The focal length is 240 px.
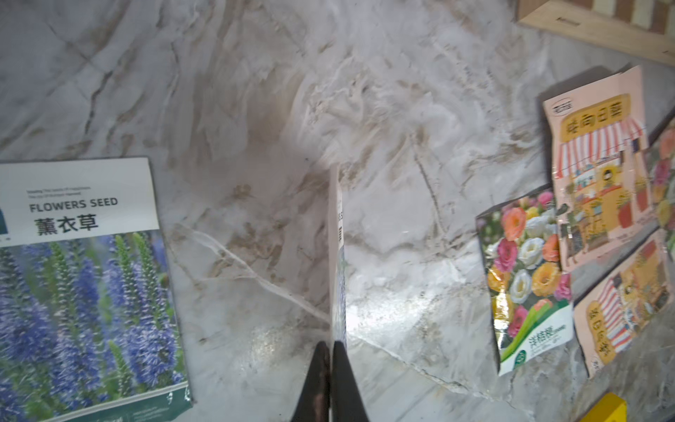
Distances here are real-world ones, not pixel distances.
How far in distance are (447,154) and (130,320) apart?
26.8cm

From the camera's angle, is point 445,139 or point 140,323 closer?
point 140,323

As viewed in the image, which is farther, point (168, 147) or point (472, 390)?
point (472, 390)

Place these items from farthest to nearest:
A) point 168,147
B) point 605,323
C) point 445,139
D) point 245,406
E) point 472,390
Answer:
point 605,323
point 472,390
point 445,139
point 245,406
point 168,147

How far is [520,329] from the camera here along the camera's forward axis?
10.09 inches

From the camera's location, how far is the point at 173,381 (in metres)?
0.166

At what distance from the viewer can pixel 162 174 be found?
0.154m

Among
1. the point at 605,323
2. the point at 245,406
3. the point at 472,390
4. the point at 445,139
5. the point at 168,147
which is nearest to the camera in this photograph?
the point at 168,147

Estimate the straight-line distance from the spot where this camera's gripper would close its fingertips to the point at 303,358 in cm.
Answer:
11.6

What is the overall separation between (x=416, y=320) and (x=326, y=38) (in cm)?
23.2

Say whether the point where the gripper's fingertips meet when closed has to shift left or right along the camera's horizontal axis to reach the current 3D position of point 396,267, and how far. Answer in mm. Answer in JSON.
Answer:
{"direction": "right", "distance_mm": 55}

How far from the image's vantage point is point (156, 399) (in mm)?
164

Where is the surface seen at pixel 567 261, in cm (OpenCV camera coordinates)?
(26.1, 4.3, 26.3)

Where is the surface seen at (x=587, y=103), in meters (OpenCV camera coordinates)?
(0.258, -0.110, 0.240)

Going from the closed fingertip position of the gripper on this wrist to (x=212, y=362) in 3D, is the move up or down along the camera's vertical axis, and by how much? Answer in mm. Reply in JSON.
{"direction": "down", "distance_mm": 48}

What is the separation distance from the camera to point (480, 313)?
0.241m

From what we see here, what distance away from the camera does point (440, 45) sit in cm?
19.9

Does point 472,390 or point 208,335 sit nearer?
point 208,335

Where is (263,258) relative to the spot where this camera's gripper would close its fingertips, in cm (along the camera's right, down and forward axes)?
(-5.2, -2.3, 8.1)

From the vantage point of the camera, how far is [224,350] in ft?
0.577

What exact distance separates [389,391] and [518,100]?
0.938ft

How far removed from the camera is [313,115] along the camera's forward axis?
0.177m

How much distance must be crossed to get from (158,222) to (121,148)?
0.154 feet

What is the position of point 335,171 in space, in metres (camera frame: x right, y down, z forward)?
(0.002, -0.034, 0.182)

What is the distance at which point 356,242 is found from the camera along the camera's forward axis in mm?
196

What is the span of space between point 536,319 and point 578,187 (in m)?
0.140

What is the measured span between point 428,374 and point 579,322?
0.215m
